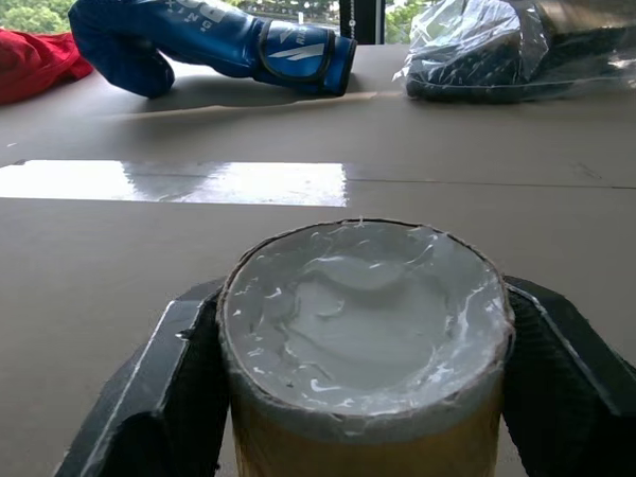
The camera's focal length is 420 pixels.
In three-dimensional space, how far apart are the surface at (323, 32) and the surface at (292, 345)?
About 38.1 cm.
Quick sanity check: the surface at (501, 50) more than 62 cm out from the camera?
No.
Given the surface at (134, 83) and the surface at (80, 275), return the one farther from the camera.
The surface at (134, 83).
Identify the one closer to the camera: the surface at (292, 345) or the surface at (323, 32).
The surface at (292, 345).
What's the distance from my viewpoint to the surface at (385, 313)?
About 8.1 cm.
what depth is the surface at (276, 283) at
About 8.5 cm.
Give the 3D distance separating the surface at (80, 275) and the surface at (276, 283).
About 15.5 cm.
